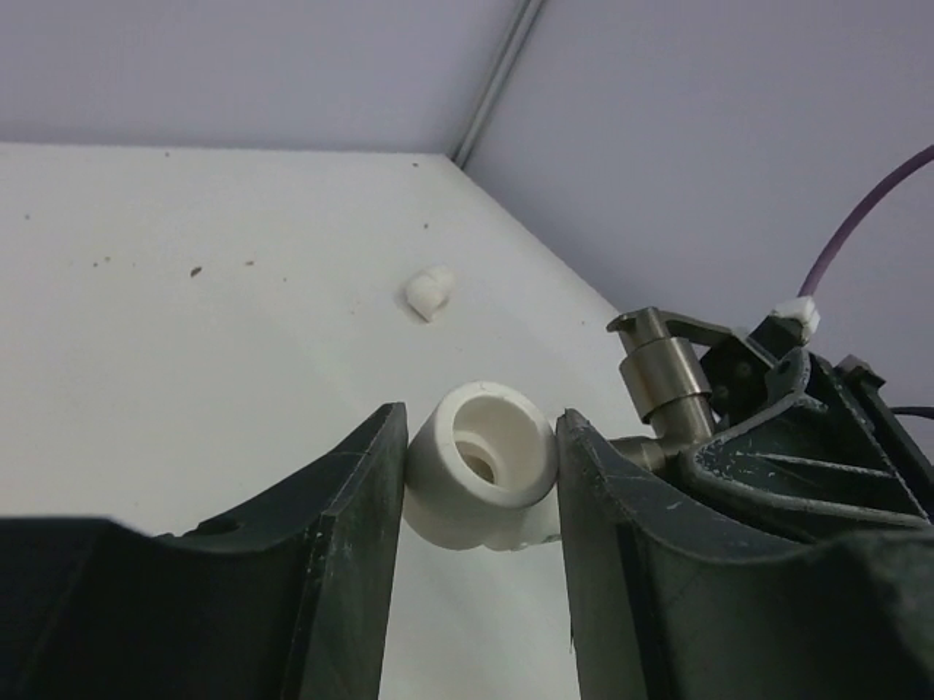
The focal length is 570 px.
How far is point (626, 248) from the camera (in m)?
0.834
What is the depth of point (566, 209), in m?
0.882
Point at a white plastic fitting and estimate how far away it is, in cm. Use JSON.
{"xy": [453, 496], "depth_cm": 12.6}
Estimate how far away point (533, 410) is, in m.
0.141
